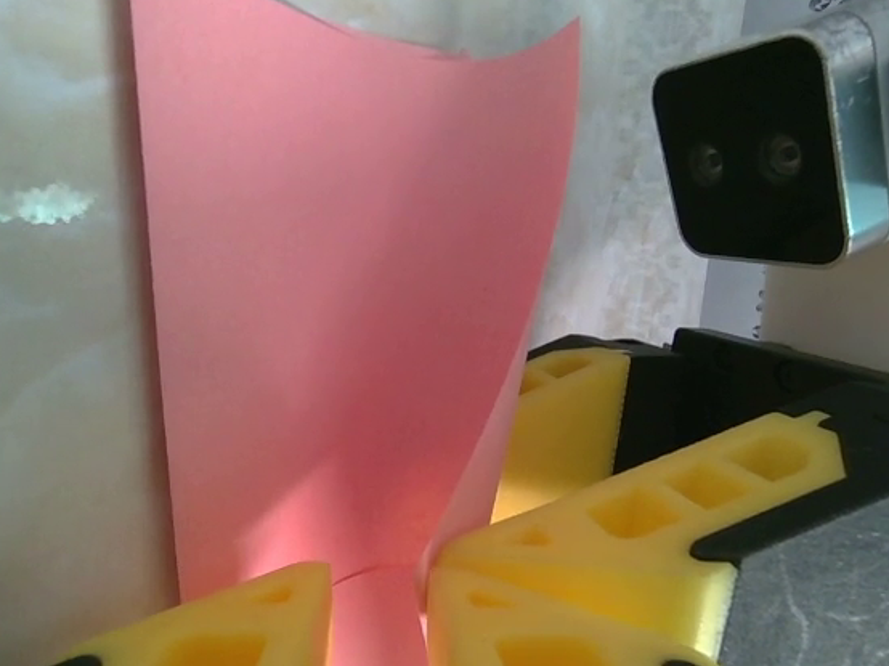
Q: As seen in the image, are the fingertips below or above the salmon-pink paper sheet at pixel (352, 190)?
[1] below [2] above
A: 1
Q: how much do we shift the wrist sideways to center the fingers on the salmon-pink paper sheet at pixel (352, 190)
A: 0.2 inches left.
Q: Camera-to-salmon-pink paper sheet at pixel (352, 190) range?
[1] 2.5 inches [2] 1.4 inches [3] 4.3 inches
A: 3
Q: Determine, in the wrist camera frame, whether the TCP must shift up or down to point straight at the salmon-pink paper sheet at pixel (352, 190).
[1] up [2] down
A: 1
